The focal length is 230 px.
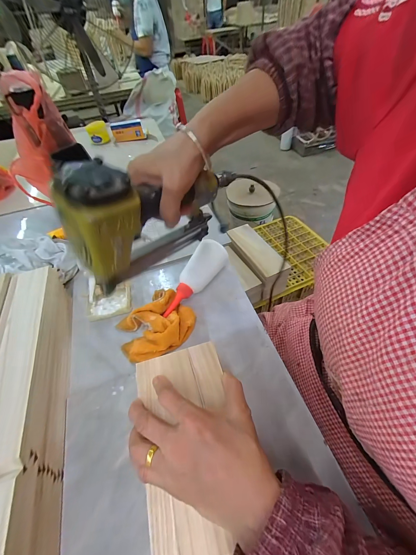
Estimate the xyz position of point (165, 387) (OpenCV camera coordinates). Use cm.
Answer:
(-4.4, 11.3, 23.3)

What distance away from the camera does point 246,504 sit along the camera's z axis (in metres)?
0.17

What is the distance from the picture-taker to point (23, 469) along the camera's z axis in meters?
0.22

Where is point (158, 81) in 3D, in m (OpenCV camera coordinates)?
(-0.329, -1.311, 1.512)

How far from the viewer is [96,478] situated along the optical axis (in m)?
0.27

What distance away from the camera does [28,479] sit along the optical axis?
222 millimetres

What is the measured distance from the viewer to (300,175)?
6.140 feet

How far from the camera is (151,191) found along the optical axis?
23.9 cm

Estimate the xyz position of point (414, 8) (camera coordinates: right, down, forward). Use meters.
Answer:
(0.147, -0.191, 0.161)

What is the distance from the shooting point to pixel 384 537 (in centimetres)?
23.5

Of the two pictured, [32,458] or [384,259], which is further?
[32,458]

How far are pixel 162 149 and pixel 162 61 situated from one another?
265.7cm

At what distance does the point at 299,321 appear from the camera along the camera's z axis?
36.5cm

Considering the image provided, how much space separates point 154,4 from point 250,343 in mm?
2611

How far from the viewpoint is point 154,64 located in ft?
6.82

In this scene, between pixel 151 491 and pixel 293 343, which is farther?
pixel 293 343

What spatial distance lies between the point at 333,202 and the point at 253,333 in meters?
1.74

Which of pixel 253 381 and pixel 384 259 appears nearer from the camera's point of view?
pixel 384 259

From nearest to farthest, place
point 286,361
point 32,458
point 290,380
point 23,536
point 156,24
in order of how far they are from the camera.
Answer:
point 23,536 < point 32,458 < point 290,380 < point 286,361 < point 156,24

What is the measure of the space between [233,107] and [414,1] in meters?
0.15

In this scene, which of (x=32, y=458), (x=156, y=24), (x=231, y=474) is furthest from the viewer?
(x=156, y=24)

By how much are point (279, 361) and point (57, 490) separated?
30.6 centimetres

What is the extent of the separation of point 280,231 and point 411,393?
1034mm
